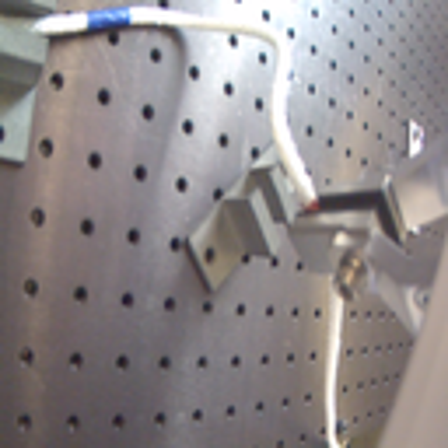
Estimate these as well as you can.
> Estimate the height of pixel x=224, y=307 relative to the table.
0.0 centimetres
